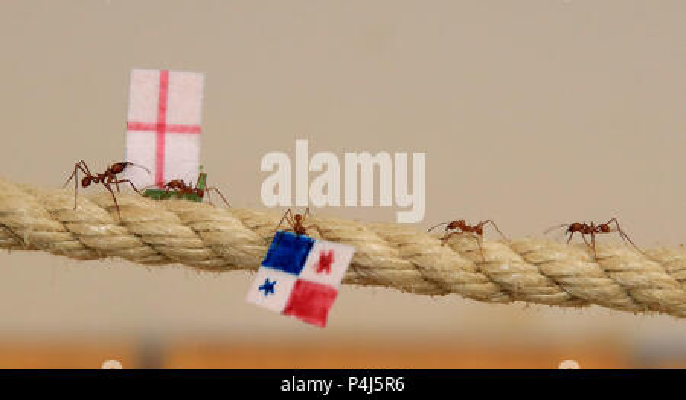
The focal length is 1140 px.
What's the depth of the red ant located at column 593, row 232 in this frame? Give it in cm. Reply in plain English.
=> The distance from the camera to the red ant located at column 593, row 232 is 18.5 cm.
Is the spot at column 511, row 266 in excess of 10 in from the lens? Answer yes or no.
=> No
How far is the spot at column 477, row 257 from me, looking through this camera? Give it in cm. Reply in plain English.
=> Relative to the camera, the spot at column 477, row 257 sits at a depth of 16.1 cm.
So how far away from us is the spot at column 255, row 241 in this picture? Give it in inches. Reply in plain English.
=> The spot at column 255, row 241 sits 6.2 in from the camera.
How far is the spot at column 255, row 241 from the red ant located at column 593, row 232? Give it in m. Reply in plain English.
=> As the crow flies, the spot at column 255, row 241 to the red ant located at column 593, row 232 is 0.060 m.
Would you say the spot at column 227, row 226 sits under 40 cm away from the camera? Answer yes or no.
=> Yes
